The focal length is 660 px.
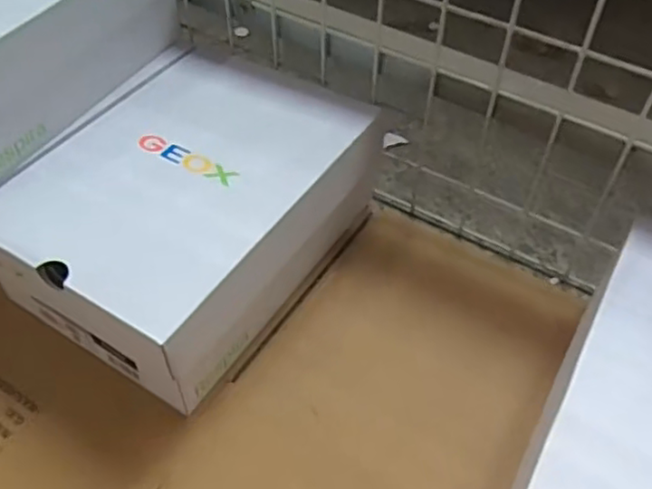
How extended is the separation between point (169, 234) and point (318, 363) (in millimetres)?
175

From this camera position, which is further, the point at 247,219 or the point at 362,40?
the point at 362,40

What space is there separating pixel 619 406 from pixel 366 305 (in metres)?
0.245

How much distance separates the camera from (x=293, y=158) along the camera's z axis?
0.594 metres

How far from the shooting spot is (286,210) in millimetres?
551

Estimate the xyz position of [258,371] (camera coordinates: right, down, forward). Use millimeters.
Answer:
(-60, 114, 593)

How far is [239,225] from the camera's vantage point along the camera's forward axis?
1.768 feet

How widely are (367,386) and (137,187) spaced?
265mm

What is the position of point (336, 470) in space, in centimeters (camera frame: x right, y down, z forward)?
(0.8, 18.1, 53.0)

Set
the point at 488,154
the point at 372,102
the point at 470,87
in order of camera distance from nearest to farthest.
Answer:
the point at 470,87, the point at 372,102, the point at 488,154

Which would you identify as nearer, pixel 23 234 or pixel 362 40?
pixel 23 234

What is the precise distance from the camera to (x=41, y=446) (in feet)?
1.798

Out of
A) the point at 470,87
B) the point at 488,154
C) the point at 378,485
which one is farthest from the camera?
the point at 488,154

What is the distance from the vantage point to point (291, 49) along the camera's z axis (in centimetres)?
67.4

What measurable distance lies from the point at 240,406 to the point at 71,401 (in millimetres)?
146

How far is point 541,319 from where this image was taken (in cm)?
61.4

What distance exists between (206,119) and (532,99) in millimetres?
303

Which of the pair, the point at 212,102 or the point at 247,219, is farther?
the point at 212,102

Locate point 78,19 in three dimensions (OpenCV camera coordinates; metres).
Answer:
(-0.222, -0.202, 0.595)

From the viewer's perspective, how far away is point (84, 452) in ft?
1.783

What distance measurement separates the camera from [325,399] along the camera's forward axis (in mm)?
569

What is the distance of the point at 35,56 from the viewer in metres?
0.571

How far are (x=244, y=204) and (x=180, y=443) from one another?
0.672 feet
